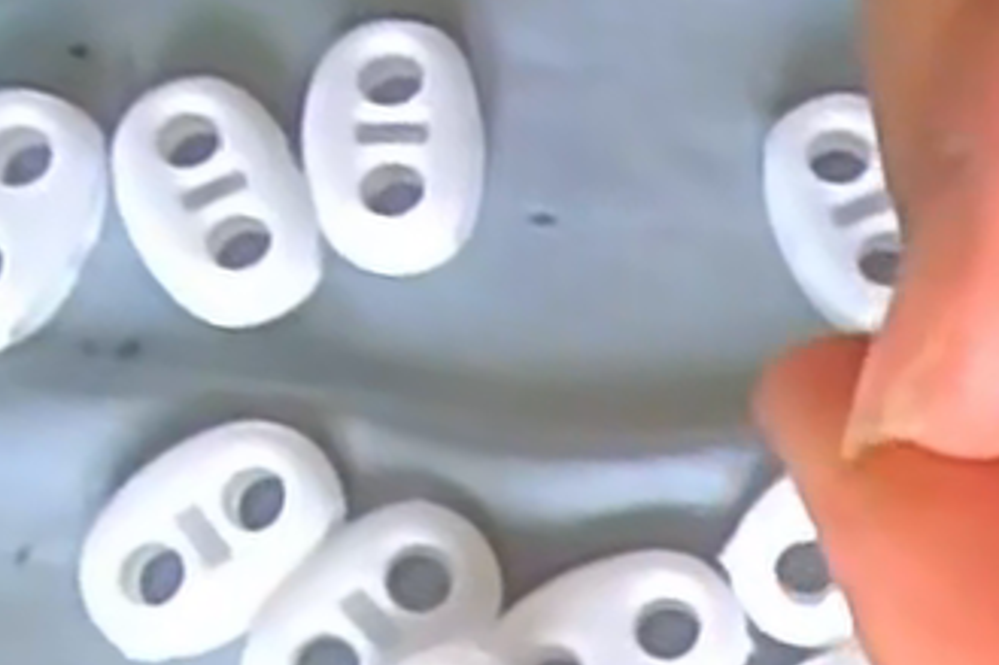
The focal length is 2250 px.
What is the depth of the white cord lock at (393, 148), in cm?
19.5
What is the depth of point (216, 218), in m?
0.189
